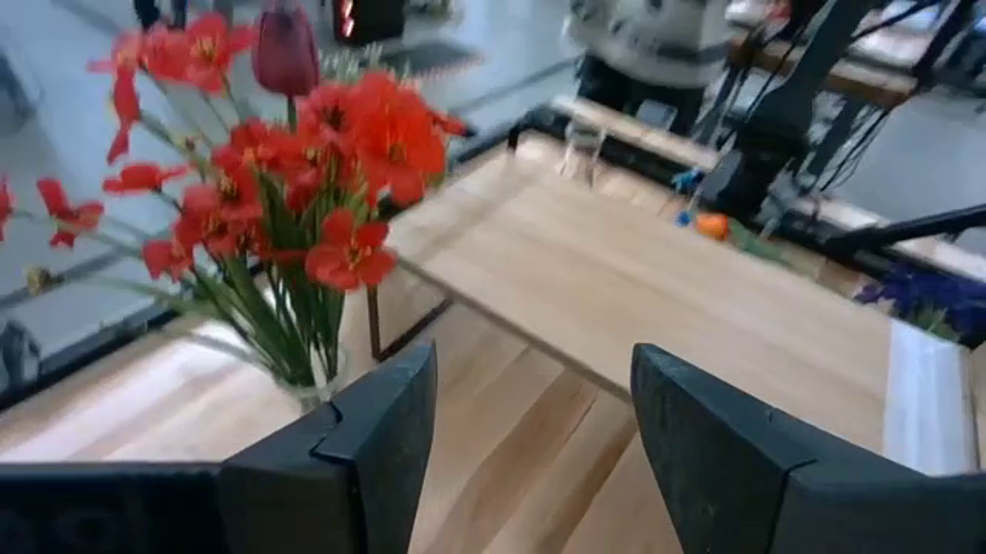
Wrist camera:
<question>So in this shot, is the orange bloom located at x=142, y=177 right or left of the orange flower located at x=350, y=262?</question>
<answer>left</answer>
<question>with the orange bloom as reference, is the orange flower up or down in the image</question>
<answer>down</answer>
<question>Moving the gripper 4.7 cm ahead, are its fingertips carried past the orange flower? Write 1 for yes and 0 for no.</question>
<answer>0</answer>
